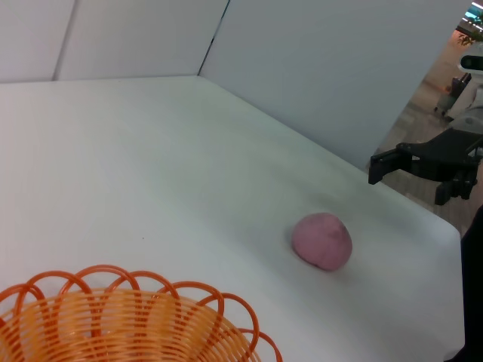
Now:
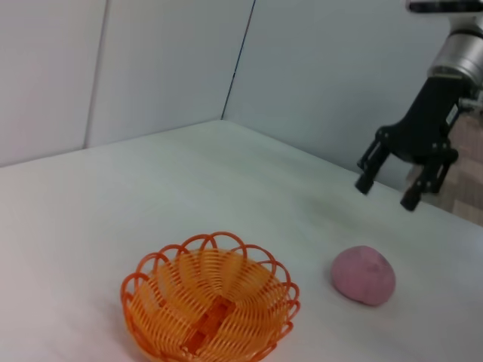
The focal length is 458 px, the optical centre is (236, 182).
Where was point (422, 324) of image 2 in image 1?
[370, 293]
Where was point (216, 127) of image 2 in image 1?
[191, 82]
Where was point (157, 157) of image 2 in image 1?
[129, 101]
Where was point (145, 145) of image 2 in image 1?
[117, 88]
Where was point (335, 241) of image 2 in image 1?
[298, 208]
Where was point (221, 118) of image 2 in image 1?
[198, 74]
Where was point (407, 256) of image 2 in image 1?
[362, 231]
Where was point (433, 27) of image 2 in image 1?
[419, 13]
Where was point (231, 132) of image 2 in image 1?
[206, 90]
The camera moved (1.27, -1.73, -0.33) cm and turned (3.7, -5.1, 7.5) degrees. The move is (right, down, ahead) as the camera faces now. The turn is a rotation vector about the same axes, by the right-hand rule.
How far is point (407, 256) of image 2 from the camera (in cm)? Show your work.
Match in image 1: (362, 231)
Lens distortion: small
Corrected for the turn = (362, 231) rotated by (-3.7, 5.1, -7.5) degrees = (416, 243)
Shift in y = 243 - 256 = -13 px
Pixels from centre = 243 - 182 = 61 px
Depth = (focal length * move down - pixels from centre * move ahead) / shift = (458 * (-1.73) - 61 * (-0.33)) / (-13) = (-792.34 - (-20.13)) / (-13) = -772.21 / (-13) = 59.4 cm
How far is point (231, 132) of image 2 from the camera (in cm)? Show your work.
Match in image 1: (206, 90)
Lens distortion: small
Corrected for the turn = (206, 90) rotated by (-3.7, 5.1, -7.5) degrees = (237, 123)
Shift in y = 123 - 132 = -9 px, too small to triangulate
Estimated depth: about 88.5 cm
